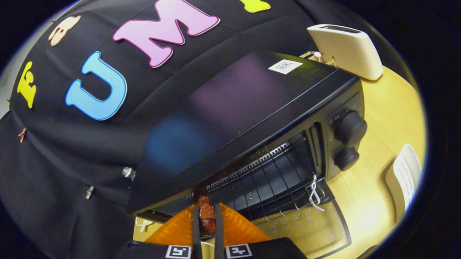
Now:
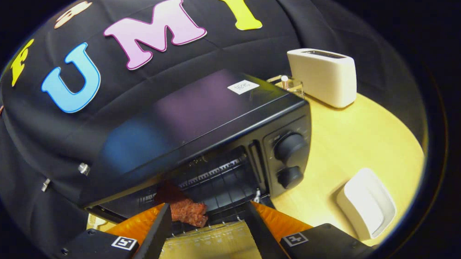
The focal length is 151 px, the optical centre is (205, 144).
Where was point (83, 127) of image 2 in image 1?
[119, 132]
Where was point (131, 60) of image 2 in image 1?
[152, 58]
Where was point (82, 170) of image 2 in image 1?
[126, 174]
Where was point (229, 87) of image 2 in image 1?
[271, 68]
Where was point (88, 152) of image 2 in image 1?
[130, 155]
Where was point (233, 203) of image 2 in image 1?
[289, 190]
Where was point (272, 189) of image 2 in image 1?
[327, 172]
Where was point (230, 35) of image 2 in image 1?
[243, 18]
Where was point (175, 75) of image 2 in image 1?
[202, 65]
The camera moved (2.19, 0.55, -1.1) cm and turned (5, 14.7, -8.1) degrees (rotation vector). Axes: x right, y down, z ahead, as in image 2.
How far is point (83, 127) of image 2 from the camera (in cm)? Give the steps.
Match in image 1: (119, 132)
Lens distortion: too large to triangulate
Depth by eye ≈ 53.6 cm
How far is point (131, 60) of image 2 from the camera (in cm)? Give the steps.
Match in image 1: (152, 58)
Lens distortion: too large to triangulate
Depth by eye ≈ 44.5 cm
